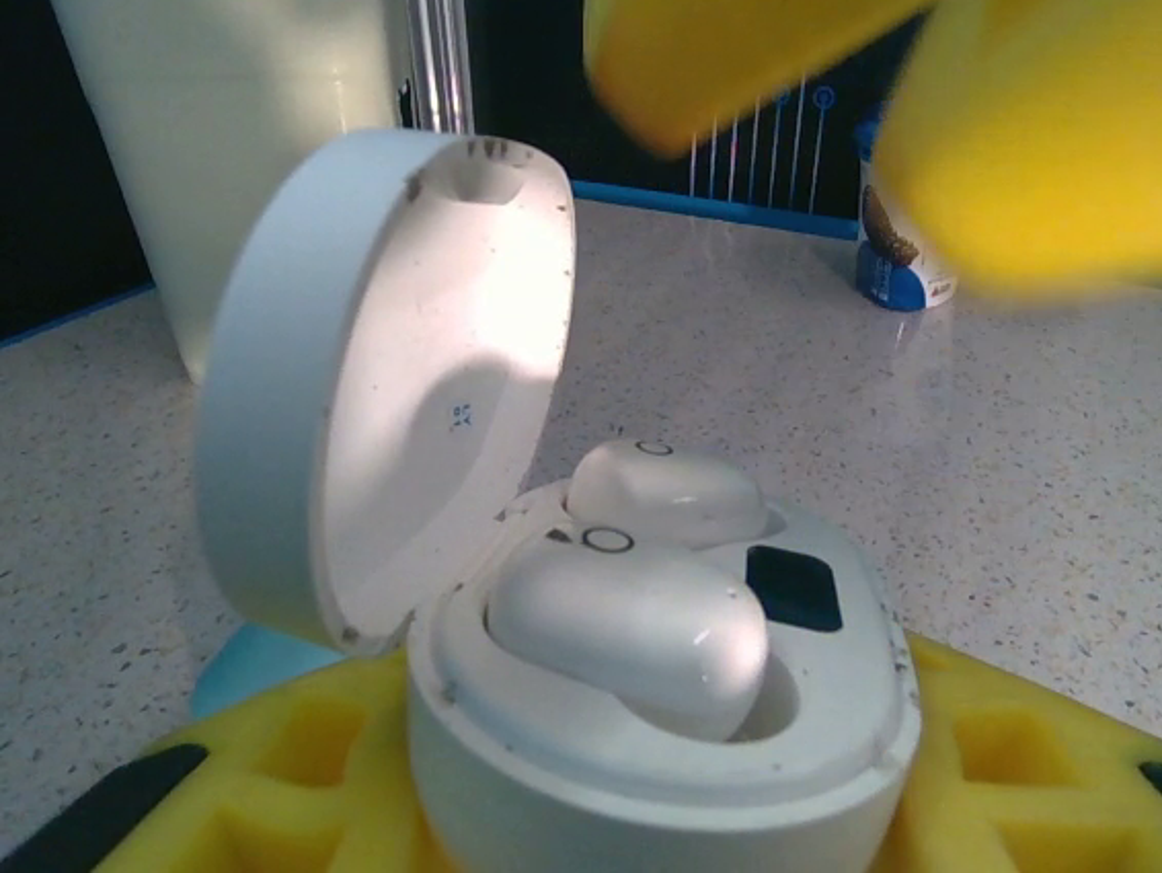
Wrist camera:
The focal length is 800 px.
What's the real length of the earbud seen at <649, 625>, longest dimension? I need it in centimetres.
Roughly 2.0 centimetres.
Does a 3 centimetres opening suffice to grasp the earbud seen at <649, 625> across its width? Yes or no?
yes
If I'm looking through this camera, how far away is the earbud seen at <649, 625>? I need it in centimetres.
5.3 centimetres from the camera.
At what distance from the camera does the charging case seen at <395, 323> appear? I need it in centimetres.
Somewhere near 6.8 centimetres.
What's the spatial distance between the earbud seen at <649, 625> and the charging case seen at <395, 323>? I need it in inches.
1.3 inches or so.
